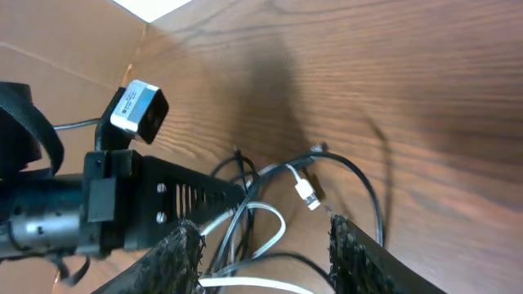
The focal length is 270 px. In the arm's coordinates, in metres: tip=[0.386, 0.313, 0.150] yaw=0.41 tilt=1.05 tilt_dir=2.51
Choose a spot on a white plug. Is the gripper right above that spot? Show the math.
White plug: pixel (308, 194)
Spot straight below the gripper: (393, 254)
Offset right in the picture ≈ -0.063 m
Offset up in the picture ≈ 0.054 m
Picture right, in the arm's axes = (cos(yaw), sin(yaw)) = (cos(0.41), sin(0.41)) = (0.917, 0.399)
Picture up, in the arm's axes = (-sin(yaw), cos(yaw)) = (-0.399, 0.917)
Move = offset right × picture right + offset up × picture up = -0.063 × (0.917, 0.399) + 0.054 × (-0.399, 0.917) = (-0.079, 0.024) m
Target = tip + move = (0.386, 0.313) + (-0.079, 0.024) = (0.307, 0.337) m
Distance to move = √((-0.079)² + 0.024²) = 0.083 m
Lined up (within 0.02 m)? 0.083 ≥ 0.02, so no
